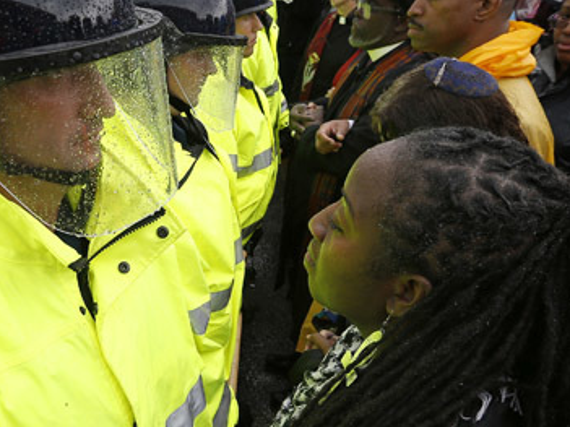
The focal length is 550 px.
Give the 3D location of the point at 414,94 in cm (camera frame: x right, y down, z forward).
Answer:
(45, -43, 208)

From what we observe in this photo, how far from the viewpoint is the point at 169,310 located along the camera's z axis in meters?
1.46

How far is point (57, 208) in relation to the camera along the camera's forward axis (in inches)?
45.1

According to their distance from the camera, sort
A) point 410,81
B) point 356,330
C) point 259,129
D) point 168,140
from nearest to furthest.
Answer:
1. point 168,140
2. point 356,330
3. point 410,81
4. point 259,129

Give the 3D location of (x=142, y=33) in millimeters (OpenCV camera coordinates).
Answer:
(-302, -382, 1121)

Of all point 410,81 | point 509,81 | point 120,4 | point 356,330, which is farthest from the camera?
point 509,81

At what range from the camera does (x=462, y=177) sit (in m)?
1.20

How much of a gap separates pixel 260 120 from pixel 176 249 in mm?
1699

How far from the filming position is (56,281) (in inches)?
45.4

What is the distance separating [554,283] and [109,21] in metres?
1.03

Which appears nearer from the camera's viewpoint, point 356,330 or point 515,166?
point 515,166

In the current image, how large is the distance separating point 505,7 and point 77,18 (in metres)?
2.54

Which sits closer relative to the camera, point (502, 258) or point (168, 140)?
point (502, 258)

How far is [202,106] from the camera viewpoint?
8.02 ft

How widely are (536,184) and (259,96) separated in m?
2.45

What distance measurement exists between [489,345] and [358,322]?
1.00 feet

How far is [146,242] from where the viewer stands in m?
1.40

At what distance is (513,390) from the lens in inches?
47.6

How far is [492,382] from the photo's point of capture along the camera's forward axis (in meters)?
1.16

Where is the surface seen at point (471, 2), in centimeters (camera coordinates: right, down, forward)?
(92, -106, 292)

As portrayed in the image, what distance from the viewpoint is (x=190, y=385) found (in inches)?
61.3

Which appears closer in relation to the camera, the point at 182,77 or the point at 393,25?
the point at 182,77

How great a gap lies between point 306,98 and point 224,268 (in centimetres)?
362
